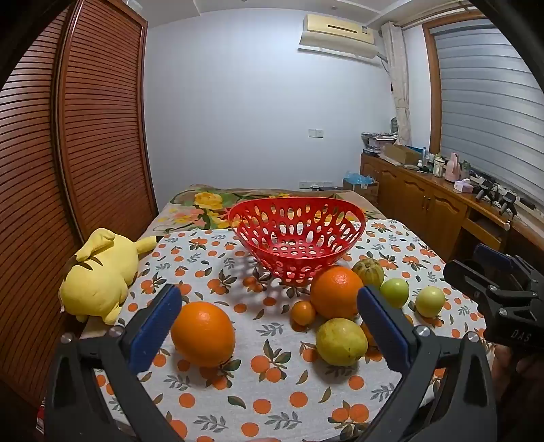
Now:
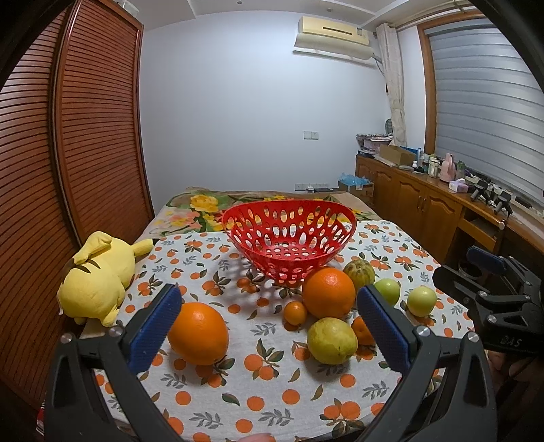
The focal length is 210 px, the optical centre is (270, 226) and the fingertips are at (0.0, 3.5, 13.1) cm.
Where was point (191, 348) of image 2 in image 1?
[195, 349]
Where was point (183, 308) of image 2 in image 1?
[185, 308]
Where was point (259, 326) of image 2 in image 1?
[266, 326]
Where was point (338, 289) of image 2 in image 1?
[347, 289]
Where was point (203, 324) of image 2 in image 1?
[209, 324]
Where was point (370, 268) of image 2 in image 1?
[379, 267]
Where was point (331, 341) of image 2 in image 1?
[341, 342]
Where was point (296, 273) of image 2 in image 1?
[304, 271]
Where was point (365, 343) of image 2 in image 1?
[374, 344]
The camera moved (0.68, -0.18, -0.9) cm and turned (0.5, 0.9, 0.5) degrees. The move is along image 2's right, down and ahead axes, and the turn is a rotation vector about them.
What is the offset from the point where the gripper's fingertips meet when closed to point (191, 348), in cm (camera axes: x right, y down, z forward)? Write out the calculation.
Same point in image 1: (195, 349)
Lens distortion: too large to triangulate
Depth by eye ≈ 18.9 cm
Right of the camera ≈ -8.7 cm
Down from the camera ≈ 13.4 cm
Offset = (right, down, depth) - fingertips = (-8.7, 13.4, 18.9) - (0.0, 3.5, 13.1) = (-8.7, 9.9, 5.8) cm
Between the fingers? no
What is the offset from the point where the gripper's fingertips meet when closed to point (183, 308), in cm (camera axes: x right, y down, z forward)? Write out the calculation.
Same point in image 1: (185, 308)
Lens distortion: too large to triangulate
Depth by eye ≈ 21.8 cm
Right of the camera ≈ -10.3 cm
Down from the camera ≈ 9.7 cm
Offset = (right, down, depth) - fingertips = (-10.3, 9.7, 21.8) - (0.0, 3.5, 13.1) = (-10.3, 6.2, 8.7) cm
Between the fingers? no
